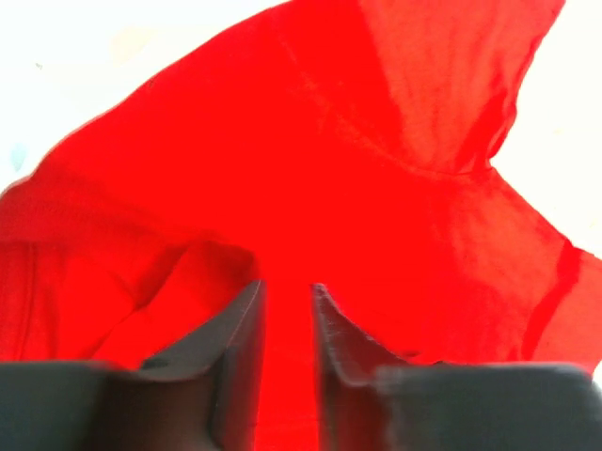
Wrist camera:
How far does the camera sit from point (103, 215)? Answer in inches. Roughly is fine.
Its depth is about 7 in.
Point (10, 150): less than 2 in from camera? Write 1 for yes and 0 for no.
0
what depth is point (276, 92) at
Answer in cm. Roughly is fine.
It's roughly 20 cm from the lens.
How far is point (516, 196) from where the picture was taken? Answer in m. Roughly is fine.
Around 0.31 m.
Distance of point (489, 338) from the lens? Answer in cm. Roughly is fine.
34 cm from the camera.
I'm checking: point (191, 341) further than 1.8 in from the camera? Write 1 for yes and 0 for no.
1
